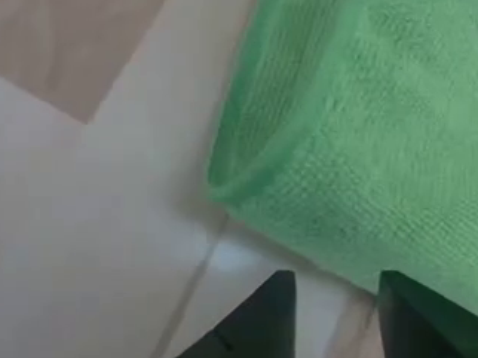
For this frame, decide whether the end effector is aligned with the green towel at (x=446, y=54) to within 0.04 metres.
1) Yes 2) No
2)
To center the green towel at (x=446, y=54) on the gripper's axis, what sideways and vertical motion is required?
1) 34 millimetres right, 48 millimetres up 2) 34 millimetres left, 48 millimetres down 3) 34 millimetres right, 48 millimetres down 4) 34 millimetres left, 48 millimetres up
1)
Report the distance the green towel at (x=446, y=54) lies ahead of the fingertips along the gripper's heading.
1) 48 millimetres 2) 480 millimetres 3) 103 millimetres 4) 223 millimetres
1)
